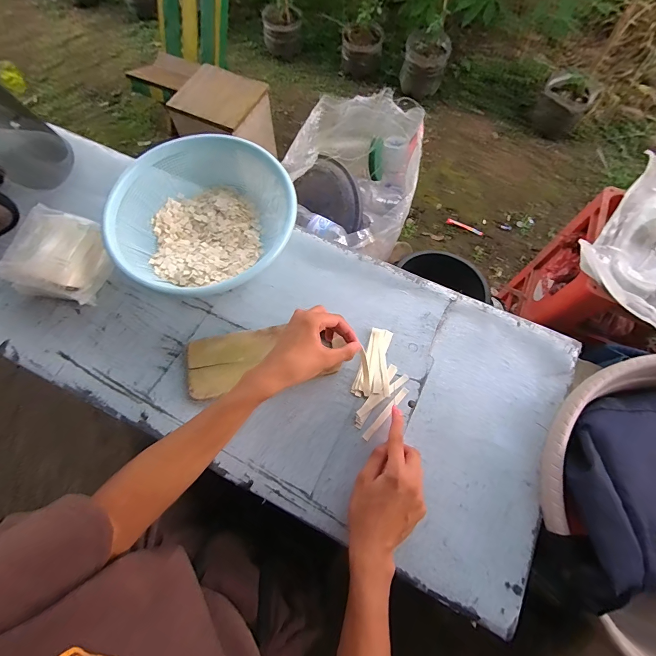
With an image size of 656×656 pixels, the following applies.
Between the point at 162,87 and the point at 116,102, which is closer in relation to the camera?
the point at 162,87

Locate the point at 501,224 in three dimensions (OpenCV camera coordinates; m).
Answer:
(0.868, -0.517, 1.714)

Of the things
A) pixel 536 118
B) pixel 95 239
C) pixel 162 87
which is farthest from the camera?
pixel 536 118

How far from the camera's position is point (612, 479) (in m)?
0.42

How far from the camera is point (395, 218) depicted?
702 mm

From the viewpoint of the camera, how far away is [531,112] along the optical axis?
6.610 ft

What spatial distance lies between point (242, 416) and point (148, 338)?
0.24 m

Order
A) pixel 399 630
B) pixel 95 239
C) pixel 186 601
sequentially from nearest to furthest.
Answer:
1. pixel 186 601
2. pixel 95 239
3. pixel 399 630

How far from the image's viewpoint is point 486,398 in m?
0.50

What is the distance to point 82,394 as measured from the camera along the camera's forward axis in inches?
19.77

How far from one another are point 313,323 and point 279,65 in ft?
8.47

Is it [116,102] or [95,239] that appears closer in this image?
[95,239]

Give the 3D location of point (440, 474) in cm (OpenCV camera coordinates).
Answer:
(15.3, 19.9, 46.6)

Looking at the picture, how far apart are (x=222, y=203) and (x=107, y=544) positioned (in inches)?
20.15

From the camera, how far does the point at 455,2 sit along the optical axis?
1.78 metres

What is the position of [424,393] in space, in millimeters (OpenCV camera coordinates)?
(142, 96, 505)

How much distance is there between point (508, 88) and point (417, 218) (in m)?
1.15

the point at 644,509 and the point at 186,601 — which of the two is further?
the point at 644,509

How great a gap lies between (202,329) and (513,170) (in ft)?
6.32

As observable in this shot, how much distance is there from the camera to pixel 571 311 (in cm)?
66.7

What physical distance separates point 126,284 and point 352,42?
7.533 ft

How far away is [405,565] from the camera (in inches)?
16.77

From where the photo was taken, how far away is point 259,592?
18.31 inches
